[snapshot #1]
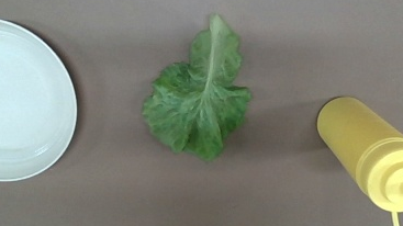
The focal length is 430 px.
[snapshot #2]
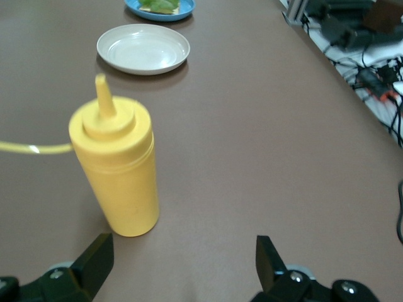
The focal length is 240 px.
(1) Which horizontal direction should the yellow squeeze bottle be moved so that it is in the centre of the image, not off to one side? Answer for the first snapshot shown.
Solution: Left.
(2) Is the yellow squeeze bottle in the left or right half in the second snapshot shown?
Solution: Left.
